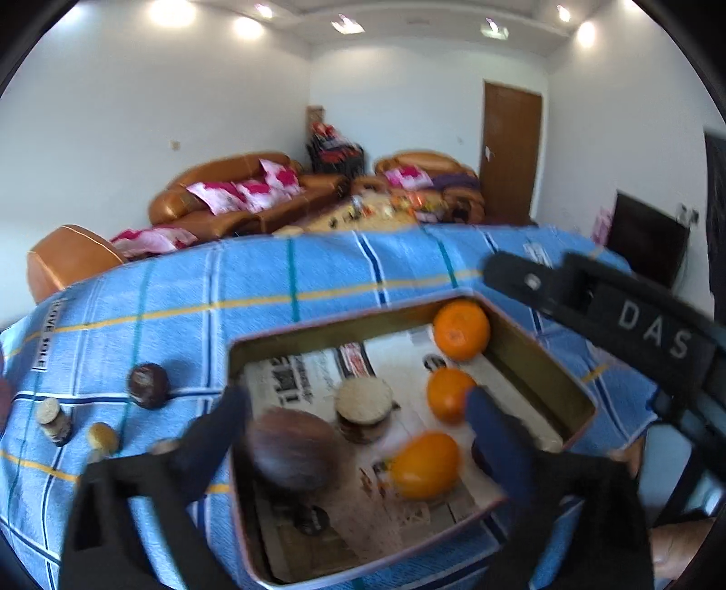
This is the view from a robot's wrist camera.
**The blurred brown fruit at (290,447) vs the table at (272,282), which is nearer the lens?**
the blurred brown fruit

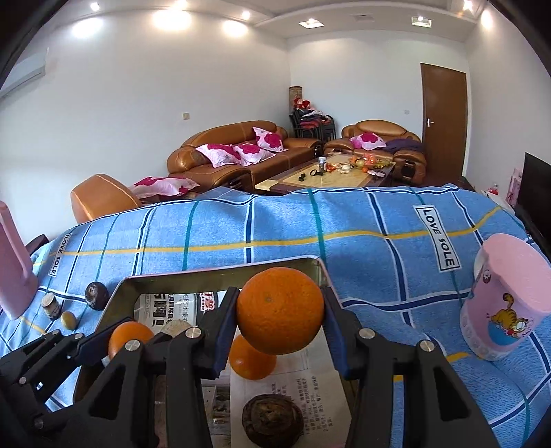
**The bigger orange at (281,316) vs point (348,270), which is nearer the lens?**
the bigger orange at (281,316)

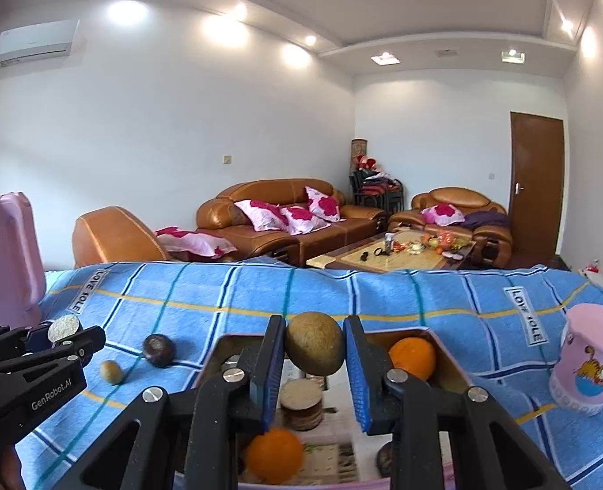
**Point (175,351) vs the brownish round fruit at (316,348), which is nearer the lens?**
the brownish round fruit at (316,348)

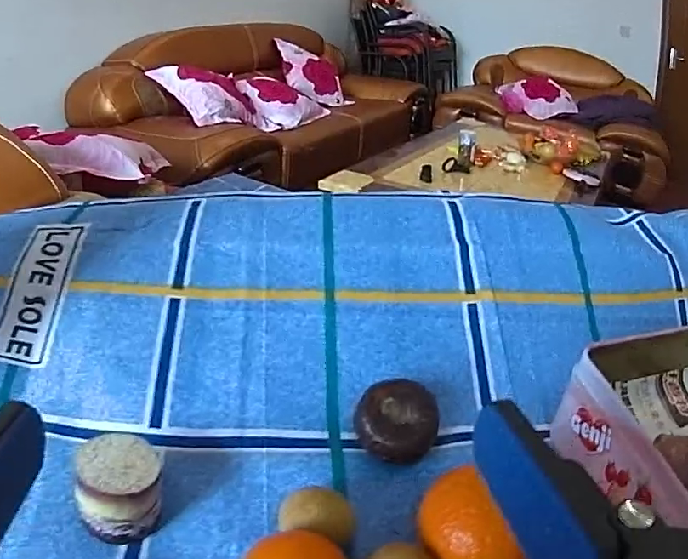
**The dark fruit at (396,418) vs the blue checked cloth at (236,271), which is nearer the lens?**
the dark fruit

